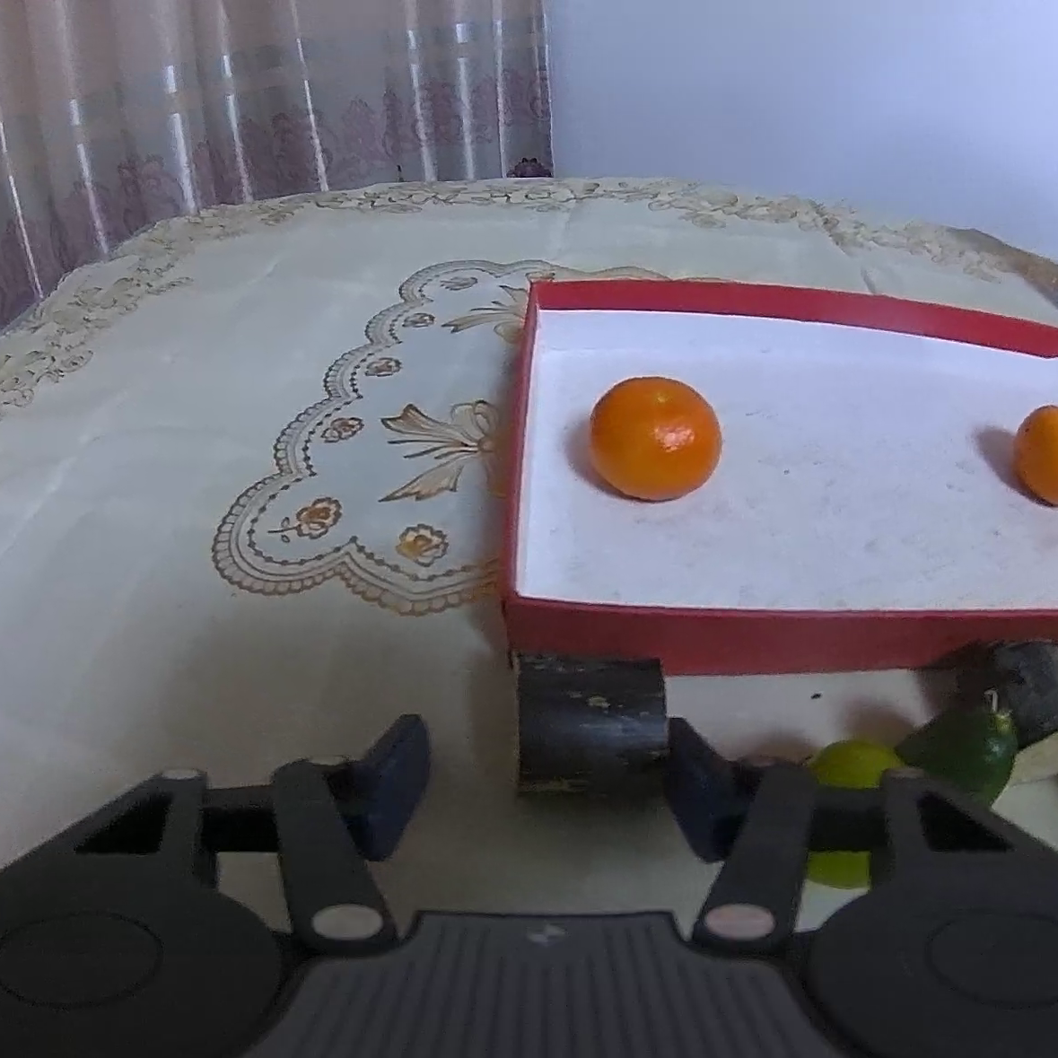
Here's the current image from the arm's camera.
Query: Suppose both were swapped for identical balls at the same spots. Which ball would appear tinier, the small orange near (656, 439) or the dark cylindrical fruit chunk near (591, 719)?
Result: the small orange
Query: In 'the small orange near (656, 439) is ___ the camera than the dark cylindrical fruit chunk', which phrase, farther from or closer to, would make the sentence right?
Result: farther from
